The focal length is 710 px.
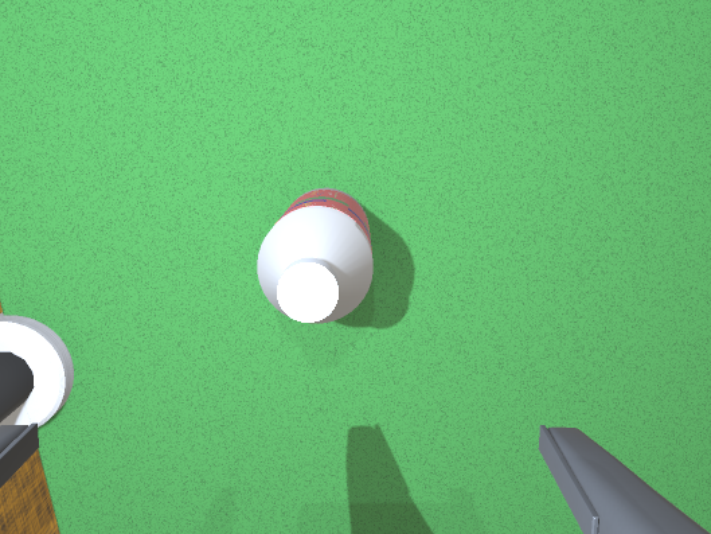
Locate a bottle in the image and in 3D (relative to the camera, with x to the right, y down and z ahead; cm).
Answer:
(317, 245), at (-2.0, -1.1, 37.5)

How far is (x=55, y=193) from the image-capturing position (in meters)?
0.541

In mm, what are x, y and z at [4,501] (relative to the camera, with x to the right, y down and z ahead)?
(-469, 312, 975)

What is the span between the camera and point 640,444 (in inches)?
22.82

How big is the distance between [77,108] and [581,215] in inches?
15.24

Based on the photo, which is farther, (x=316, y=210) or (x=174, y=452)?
(x=174, y=452)

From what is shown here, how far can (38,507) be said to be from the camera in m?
1.057

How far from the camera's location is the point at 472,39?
517 millimetres

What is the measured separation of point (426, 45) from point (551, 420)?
31.1 centimetres

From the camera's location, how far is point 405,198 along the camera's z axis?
0.541 metres

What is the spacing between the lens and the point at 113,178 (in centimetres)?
53.9

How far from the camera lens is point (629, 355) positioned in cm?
56.5

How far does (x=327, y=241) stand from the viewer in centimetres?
38.0

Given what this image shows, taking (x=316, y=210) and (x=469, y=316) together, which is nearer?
(x=316, y=210)

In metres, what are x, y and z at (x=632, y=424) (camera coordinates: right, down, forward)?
(0.224, 0.127, 0.576)

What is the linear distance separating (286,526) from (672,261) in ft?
1.231

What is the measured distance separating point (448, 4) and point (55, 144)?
1.011 ft
